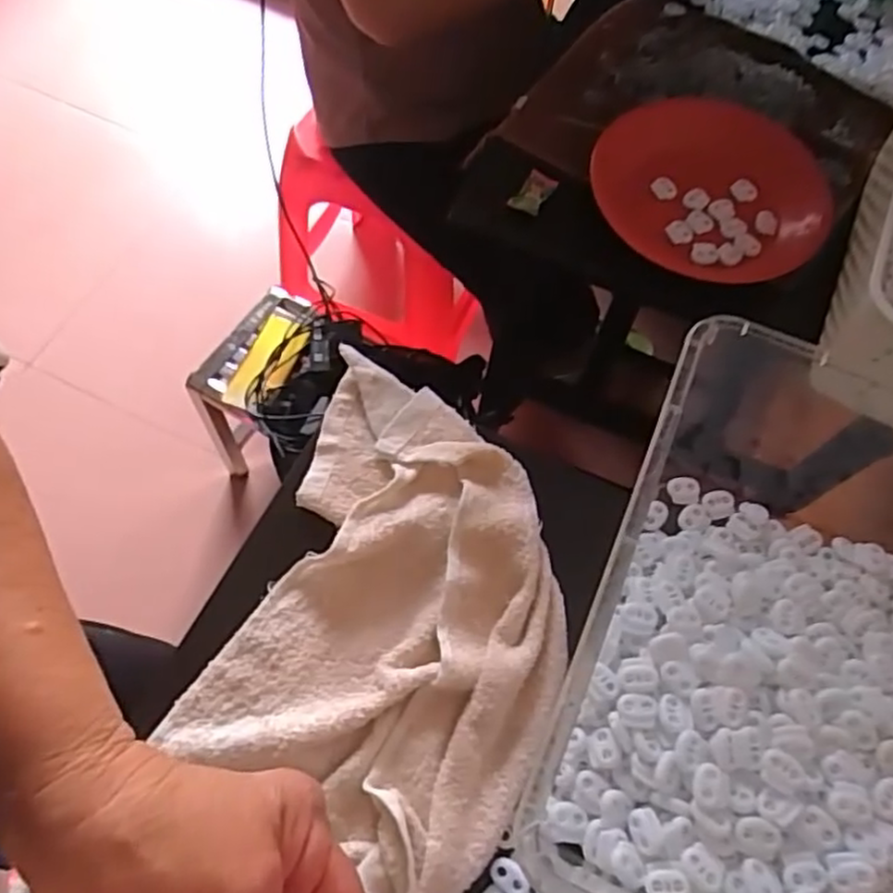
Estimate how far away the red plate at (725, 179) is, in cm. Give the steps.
Edges: (592, 192), (832, 194)
True size ≈ 20.2 cm
Size in the image = √((832 − 592)² + (194 − 192)²) = 240 px
Focal length ≈ 720 px
Distance = focal length × true size ÷ size in the image = 720 × 20.2 ÷ 240 = 60.6 cm
